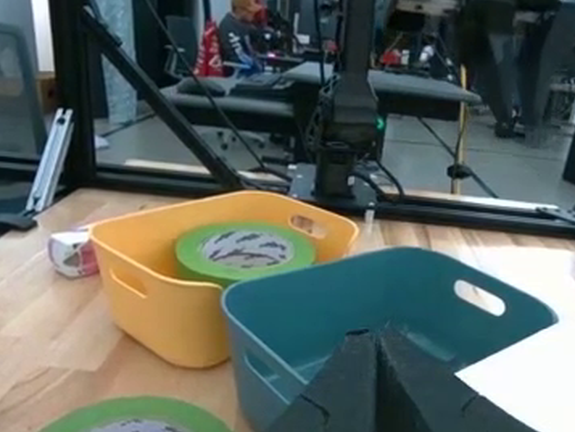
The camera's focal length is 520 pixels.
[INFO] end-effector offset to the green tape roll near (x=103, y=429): 0.138 meters left / 0.137 meters down / 0.144 meters forward
